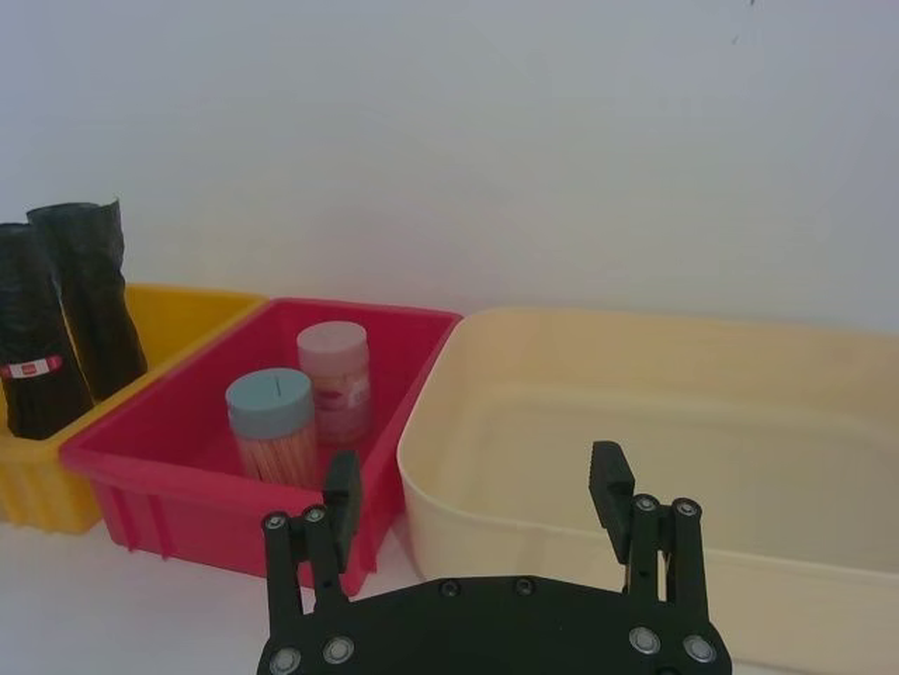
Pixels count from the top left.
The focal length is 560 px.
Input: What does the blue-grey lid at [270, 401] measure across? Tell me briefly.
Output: Side to side, the width of the blue-grey lid at [270, 401] is about 0.046 metres.
